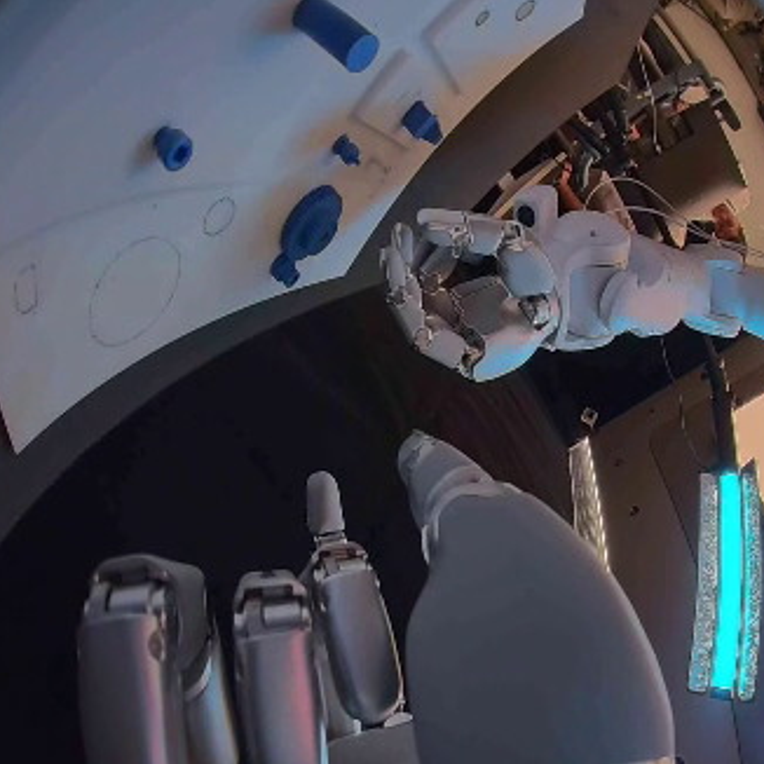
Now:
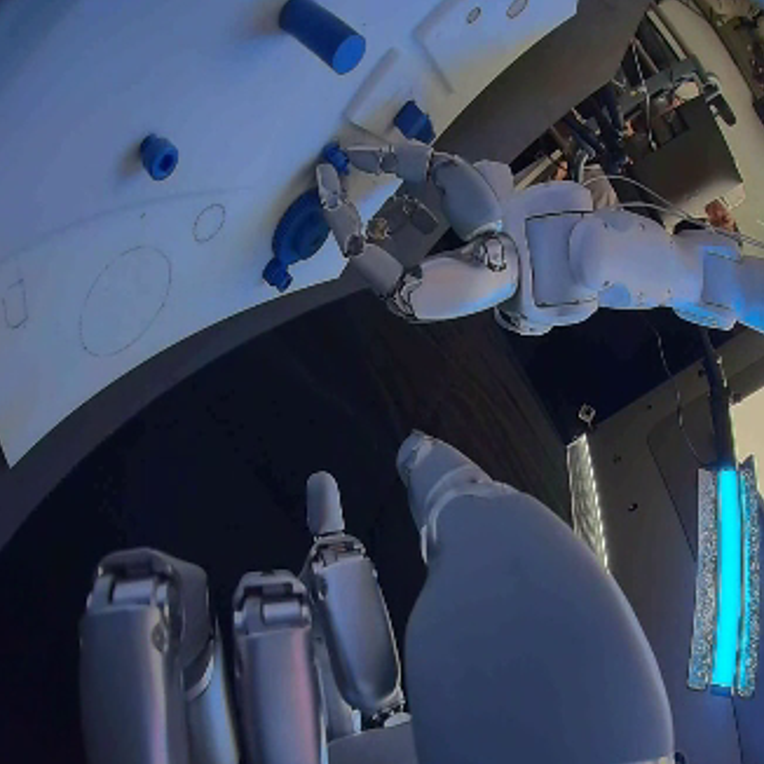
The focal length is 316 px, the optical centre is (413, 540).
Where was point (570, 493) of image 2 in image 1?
[572, 498]
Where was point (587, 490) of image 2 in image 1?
[589, 497]
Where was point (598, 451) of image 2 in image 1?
[600, 454]
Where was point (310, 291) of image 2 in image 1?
[316, 288]
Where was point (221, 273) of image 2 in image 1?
[229, 266]
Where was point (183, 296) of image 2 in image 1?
[192, 288]
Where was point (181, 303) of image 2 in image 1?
[190, 295]
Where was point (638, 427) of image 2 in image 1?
[640, 431]
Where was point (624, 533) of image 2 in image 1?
[626, 536]
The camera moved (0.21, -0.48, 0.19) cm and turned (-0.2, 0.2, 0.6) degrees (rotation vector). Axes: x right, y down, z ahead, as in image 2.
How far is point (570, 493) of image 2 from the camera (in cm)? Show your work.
Match in image 1: (572, 498)
Lens distortion: too large to triangulate
Estimated depth ~ 293.0 cm
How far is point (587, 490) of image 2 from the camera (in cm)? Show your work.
Match in image 1: (589, 497)
Lens distortion: too large to triangulate
Estimated depth ~ 274.5 cm
